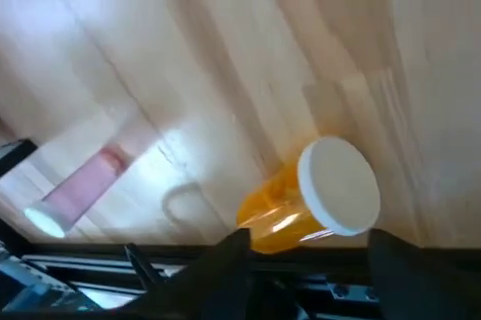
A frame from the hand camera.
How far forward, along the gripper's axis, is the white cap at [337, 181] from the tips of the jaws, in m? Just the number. 0.045
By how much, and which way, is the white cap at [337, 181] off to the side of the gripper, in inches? right: 0.6
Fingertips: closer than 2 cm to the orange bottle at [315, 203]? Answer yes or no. No
